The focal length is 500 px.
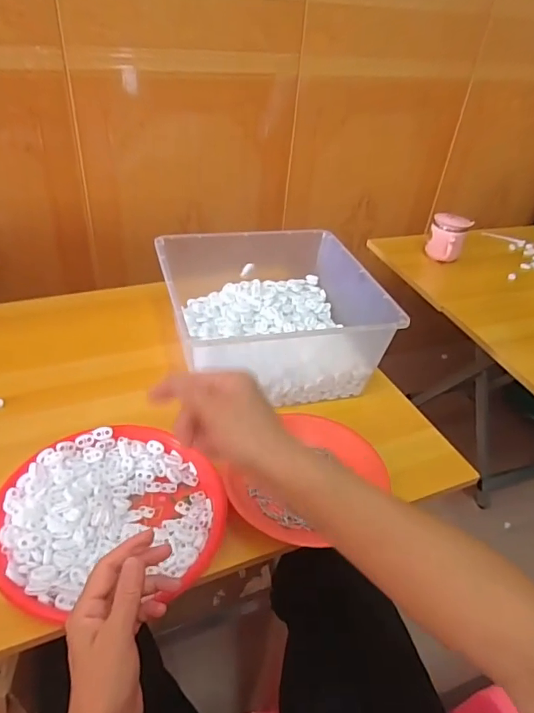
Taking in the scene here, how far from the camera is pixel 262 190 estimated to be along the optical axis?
1115 mm

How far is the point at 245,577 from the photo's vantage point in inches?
39.01

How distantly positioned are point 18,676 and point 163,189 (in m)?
0.864

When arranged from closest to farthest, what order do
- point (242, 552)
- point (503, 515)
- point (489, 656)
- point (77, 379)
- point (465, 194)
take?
point (489, 656), point (242, 552), point (77, 379), point (503, 515), point (465, 194)

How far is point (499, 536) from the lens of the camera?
3.785ft

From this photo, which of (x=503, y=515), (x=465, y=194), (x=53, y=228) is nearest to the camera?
(x=53, y=228)

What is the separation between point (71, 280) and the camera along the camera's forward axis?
106.8cm

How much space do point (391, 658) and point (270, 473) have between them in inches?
13.49

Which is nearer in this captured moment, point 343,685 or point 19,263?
point 343,685

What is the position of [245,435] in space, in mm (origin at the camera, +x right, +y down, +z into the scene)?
(-16, 58, 363)

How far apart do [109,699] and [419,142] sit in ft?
4.010

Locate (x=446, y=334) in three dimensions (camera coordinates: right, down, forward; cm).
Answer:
(44.2, -5.2, 123.1)

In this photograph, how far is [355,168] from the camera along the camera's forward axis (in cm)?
118.5

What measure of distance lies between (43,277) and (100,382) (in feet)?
1.413

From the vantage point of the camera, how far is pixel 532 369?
1321mm

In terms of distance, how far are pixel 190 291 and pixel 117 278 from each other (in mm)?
345

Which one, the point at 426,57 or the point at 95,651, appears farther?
the point at 426,57

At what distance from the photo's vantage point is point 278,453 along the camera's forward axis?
358 mm

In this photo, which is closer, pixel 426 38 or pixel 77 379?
pixel 77 379

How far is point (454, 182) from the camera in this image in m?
1.285

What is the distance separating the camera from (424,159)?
1218 mm

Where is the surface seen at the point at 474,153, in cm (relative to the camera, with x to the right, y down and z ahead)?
(50.7, -49.5, 124.5)

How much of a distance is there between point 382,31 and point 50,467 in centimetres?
101.3
